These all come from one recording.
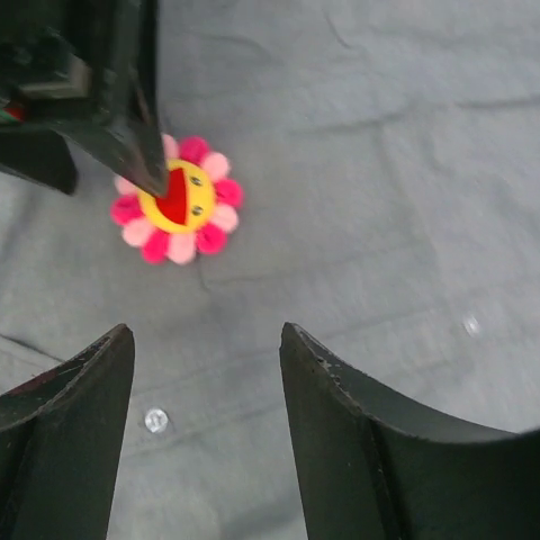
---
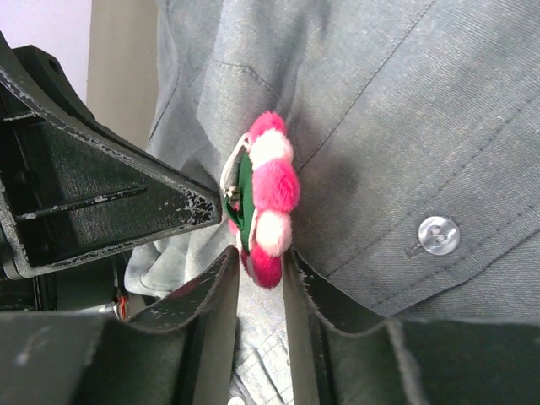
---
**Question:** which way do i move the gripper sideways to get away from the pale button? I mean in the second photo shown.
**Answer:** left

